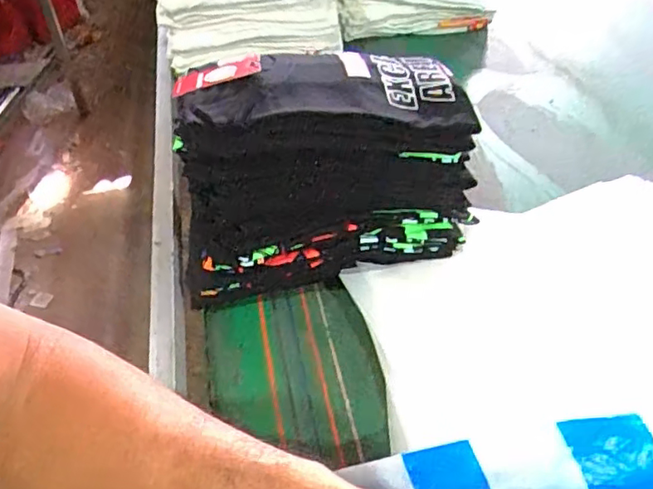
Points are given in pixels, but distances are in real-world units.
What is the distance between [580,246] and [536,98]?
0.327 meters

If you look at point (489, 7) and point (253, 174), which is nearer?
point (253, 174)

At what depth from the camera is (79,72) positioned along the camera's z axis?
248.6 centimetres

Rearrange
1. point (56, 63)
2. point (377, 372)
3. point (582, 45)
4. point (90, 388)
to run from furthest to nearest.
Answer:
point (56, 63)
point (582, 45)
point (377, 372)
point (90, 388)

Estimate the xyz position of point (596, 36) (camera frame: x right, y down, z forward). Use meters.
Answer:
(0.587, -0.456, 1.320)

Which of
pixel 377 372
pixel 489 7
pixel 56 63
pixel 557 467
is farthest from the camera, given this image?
pixel 56 63

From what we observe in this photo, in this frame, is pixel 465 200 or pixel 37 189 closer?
pixel 465 200

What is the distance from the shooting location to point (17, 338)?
1.078 ft

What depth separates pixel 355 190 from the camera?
23.29 inches

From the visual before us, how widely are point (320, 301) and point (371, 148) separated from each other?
0.163 metres

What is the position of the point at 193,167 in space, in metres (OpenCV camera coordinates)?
(-0.126, -0.074, 0.550)

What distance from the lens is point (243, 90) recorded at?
1.817ft

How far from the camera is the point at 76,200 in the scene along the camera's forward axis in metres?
2.157

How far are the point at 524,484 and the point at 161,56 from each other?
861 millimetres

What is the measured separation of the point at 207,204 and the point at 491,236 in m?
0.313

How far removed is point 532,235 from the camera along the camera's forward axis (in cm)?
68.6

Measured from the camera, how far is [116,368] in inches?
13.78

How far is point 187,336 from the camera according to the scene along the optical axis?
2.165 feet

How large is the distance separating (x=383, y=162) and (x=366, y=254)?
3.89 inches

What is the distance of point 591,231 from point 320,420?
0.403 m

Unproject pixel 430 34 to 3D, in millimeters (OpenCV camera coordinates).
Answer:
(191, -390, 1100)

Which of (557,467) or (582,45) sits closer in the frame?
(557,467)

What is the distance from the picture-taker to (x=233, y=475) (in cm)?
33.2
